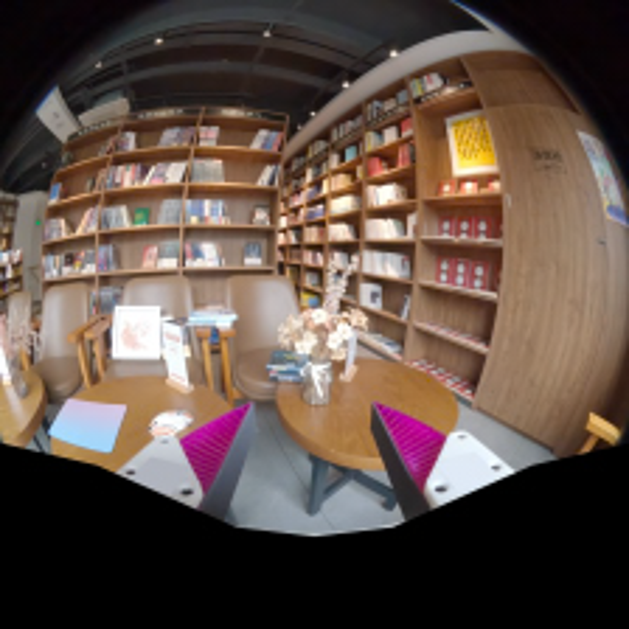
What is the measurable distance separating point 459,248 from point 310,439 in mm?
2025

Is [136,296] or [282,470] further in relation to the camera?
[136,296]

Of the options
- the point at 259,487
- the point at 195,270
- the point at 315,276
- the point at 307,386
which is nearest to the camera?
the point at 307,386

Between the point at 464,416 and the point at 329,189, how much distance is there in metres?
3.126

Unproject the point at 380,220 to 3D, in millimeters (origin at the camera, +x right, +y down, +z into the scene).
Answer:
(671, -945, 2317)

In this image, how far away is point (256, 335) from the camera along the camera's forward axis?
1.332 meters

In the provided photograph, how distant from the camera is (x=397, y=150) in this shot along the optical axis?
6.849 feet

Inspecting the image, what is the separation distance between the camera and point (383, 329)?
2759 mm

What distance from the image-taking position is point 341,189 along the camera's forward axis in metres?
2.888

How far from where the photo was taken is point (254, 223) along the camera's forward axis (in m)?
2.130

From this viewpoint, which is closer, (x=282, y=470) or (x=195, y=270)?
(x=282, y=470)

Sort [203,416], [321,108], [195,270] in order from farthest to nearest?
[321,108] → [195,270] → [203,416]

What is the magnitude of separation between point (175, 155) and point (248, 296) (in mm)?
1653

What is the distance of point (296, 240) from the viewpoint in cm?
455.1

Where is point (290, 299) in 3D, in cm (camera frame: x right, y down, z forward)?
(-14.4, -8.6, 148.0)

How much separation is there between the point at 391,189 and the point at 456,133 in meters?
0.952

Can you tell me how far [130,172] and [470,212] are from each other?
9.688 feet

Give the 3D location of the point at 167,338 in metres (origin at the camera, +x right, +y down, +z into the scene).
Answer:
(-0.443, 0.075, 0.641)

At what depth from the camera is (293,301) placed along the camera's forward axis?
1485 mm

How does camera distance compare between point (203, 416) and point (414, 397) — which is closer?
point (203, 416)

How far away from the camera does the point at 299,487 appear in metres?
0.879

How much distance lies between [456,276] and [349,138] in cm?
227.3

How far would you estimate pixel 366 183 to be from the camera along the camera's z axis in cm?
244.0
